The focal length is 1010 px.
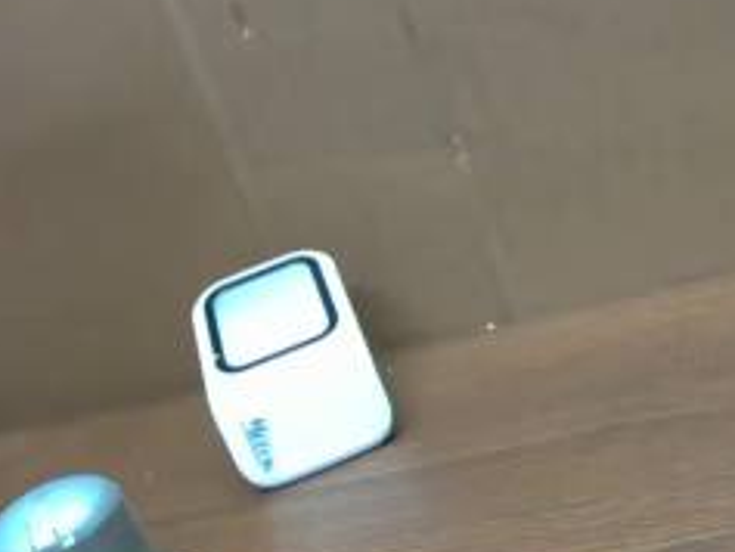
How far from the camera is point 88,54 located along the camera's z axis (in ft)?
2.196

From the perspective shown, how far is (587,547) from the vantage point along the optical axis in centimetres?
40.4

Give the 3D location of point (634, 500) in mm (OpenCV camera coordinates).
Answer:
(116, 98, 421)

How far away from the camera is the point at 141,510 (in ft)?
1.973

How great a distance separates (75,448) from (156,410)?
0.196 ft

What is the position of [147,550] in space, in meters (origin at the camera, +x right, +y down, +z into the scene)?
(-0.050, 0.064, 0.237)

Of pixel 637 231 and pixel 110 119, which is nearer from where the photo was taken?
pixel 637 231

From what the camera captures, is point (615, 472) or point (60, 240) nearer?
point (615, 472)

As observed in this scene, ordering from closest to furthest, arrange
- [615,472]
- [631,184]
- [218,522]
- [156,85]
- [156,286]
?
[615,472], [218,522], [631,184], [156,85], [156,286]

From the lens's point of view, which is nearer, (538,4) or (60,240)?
(538,4)

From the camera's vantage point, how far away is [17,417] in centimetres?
82.0

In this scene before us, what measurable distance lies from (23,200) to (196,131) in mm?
147

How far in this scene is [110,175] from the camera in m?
0.702

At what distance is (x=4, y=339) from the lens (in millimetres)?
790

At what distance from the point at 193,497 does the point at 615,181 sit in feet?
1.012

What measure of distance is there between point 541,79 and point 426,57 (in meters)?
0.069

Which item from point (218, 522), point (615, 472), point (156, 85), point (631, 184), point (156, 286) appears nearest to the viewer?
point (615, 472)

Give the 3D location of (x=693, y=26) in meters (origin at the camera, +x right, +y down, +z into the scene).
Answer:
(0.181, -0.138, 0.548)

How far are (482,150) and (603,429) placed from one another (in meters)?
0.204

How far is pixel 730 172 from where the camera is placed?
571 mm

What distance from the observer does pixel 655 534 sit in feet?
1.295

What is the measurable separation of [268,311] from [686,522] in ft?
0.927

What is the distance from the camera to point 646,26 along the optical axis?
556 millimetres
